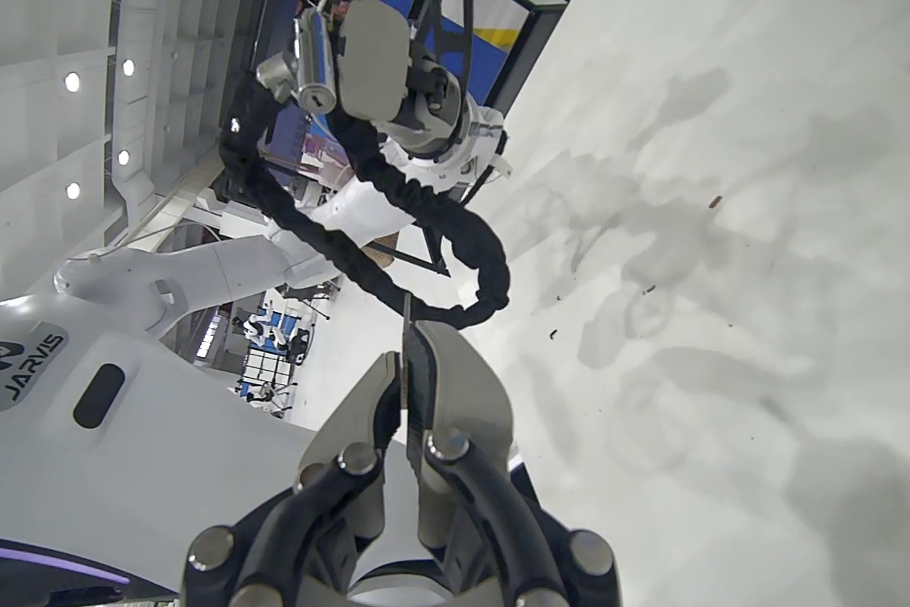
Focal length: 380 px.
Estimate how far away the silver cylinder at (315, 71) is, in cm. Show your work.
Actual size ≈ 5.2 cm
Endpoints: (314, 9), (316, 113)
Size in pixels = √((316 − 314)² + (113 − 9)²) = 104 px
Distance = focal length × actual size / size in pixels = 380 × 5.2 / 104 = 19.0 cm
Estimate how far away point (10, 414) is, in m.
0.266
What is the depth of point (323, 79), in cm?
17.7
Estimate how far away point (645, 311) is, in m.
0.330
